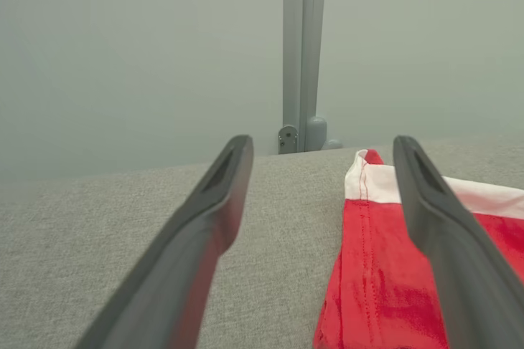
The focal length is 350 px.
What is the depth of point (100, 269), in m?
0.205
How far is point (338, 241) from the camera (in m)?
0.235
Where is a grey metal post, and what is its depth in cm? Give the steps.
Location: (295, 10)
Endpoints: (282, 17), (323, 17)
Size in the image = 323 − 282 = 41 px
Real size ≈ 6.9 cm
Distance = focal length × real size / size in the image = 350 × 6.9 / 41 = 58.9 cm
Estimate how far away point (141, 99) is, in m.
0.559
